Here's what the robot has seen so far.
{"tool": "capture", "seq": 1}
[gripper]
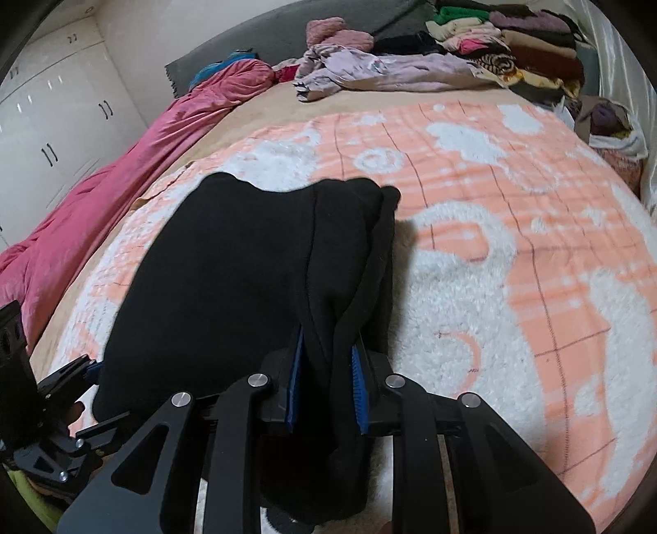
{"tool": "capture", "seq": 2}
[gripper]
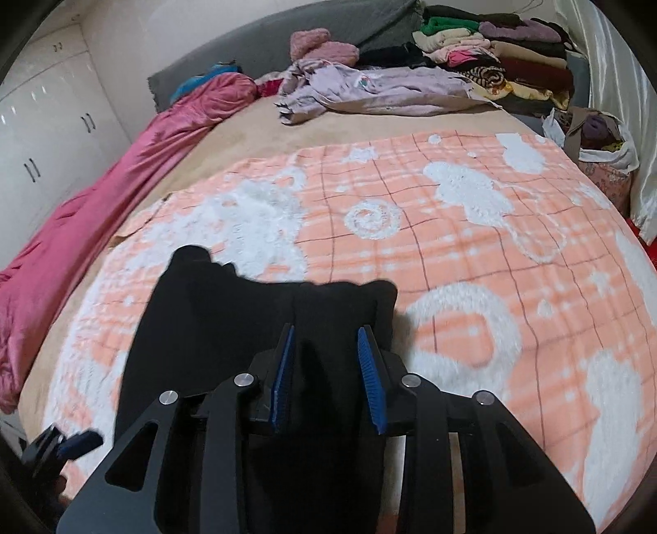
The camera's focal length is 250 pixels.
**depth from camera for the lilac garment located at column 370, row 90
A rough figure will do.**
54 cm

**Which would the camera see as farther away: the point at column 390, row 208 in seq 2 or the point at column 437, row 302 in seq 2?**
the point at column 390, row 208 in seq 2

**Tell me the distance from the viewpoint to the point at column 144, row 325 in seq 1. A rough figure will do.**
12 cm

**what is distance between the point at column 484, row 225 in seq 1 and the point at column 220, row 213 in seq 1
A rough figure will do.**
21 cm

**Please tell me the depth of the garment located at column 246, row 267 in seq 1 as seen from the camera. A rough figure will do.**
14 cm

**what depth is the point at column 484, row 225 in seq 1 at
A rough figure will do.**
17 cm

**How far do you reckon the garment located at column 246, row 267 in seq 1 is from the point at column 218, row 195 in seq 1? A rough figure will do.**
9 cm

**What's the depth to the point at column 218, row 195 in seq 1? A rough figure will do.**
19 cm

